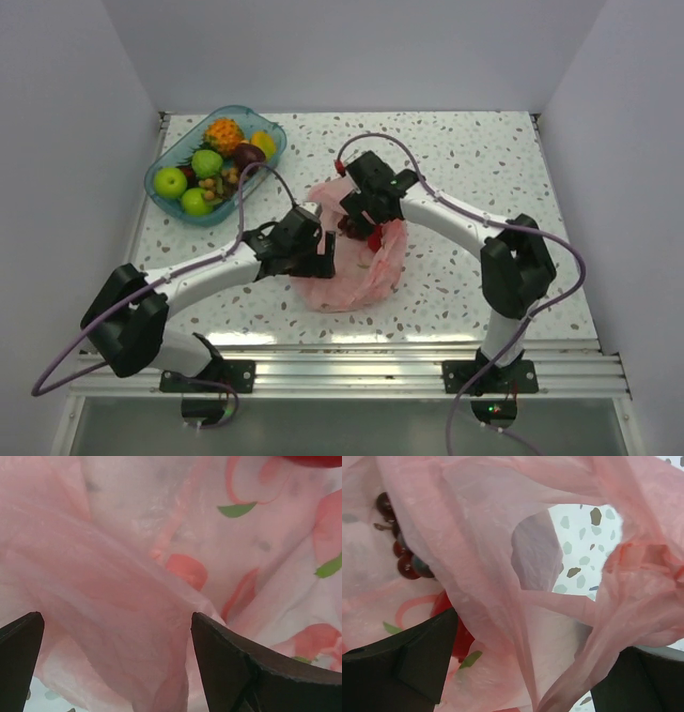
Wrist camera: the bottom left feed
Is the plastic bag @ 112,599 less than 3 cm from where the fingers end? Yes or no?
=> No
